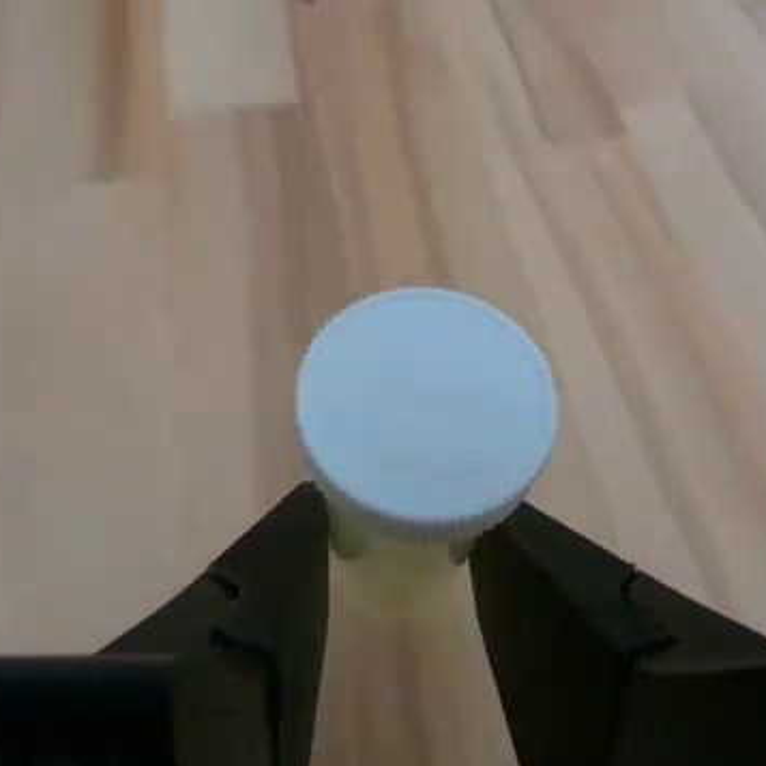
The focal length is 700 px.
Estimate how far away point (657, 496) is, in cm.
15.1
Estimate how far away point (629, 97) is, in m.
0.216
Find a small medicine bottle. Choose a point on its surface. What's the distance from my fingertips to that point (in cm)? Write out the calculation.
Where the fingertips would meet: at (408, 510), depth ≈ 10.9 cm
Small medicine bottle: at (425, 419), depth ≈ 6.8 cm
Ahead = object depth - fingertip depth = 6.8 - 10.9 = -4.1 cm
Right of the fingertips ≈ -0.2 cm
Down from the fingertips ≈ -1.6 cm
Total distance = sqrt(ahead^2 + right^2 + down^2) = sqrt((-4.1)^2 + (-0.2)^2 + (-1.6)^2) = 4.4 cm
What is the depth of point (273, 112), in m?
0.215
